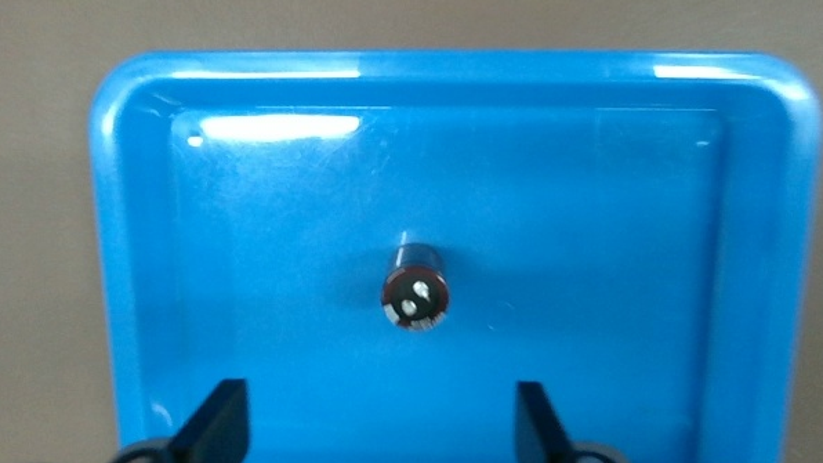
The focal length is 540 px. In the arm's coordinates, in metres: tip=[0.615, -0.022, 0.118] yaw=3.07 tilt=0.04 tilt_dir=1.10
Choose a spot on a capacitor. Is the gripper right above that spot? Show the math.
Capacitor: at (416, 290)
Going straight down, the gripper lands at: (399, 304)
Offset right in the picture ~ 0.011 m
Offset up in the picture ~ 0.021 m
Picture right, in the arm's axes = (cos(yaw), sin(yaw)) = (cos(3.07), sin(3.07)) = (-0.997, 0.072)
Picture up, in the arm's axes = (-sin(yaw), cos(yaw)) = (-0.072, -0.997)
Move = offset right * picture right + offset up * picture up = 0.011 * (-0.997, 0.072) + 0.021 * (-0.072, -0.997) = (-0.012, -0.020) m
Target = tip + move = (0.615, -0.022) + (-0.012, -0.020) = (0.603, -0.042) m
Distance to move = sqrt((-0.012)**2 + (-0.020)**2) = 0.023 m
Lined up (within 0.02 m)? 0.023 >= 0.02, so no
